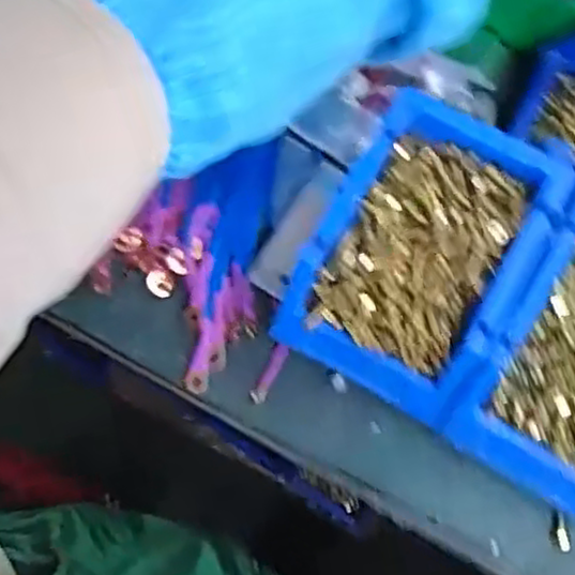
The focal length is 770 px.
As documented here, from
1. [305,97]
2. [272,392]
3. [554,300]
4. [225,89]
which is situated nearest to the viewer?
[225,89]

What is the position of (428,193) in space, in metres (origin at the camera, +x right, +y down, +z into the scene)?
(0.079, -0.053, 0.424)

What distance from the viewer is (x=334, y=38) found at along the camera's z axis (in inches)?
12.66

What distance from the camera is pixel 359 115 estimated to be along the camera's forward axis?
1.609ft

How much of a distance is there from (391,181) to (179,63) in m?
0.184

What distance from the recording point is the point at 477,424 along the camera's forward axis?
1.328 ft

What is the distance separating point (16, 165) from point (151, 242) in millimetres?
231

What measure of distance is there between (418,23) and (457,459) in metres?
0.240

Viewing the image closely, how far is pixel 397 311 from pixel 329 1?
0.167 meters

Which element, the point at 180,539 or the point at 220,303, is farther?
the point at 180,539

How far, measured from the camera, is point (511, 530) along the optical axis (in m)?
0.422

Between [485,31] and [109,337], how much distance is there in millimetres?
305

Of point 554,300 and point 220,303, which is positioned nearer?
point 554,300

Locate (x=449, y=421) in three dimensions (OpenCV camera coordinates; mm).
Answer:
(87, 72, 410)

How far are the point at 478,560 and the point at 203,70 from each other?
0.304 metres

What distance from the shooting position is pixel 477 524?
424 mm

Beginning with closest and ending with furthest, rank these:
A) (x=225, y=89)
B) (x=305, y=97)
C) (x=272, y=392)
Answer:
1. (x=225, y=89)
2. (x=305, y=97)
3. (x=272, y=392)

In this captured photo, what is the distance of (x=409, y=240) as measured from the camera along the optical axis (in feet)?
1.381

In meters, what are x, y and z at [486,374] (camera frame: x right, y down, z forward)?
(0.103, 0.045, 0.395)

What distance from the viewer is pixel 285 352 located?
1.476 ft

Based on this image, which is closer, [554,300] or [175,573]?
[554,300]

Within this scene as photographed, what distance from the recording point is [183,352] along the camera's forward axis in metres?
0.453

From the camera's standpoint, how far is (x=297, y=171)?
488 millimetres
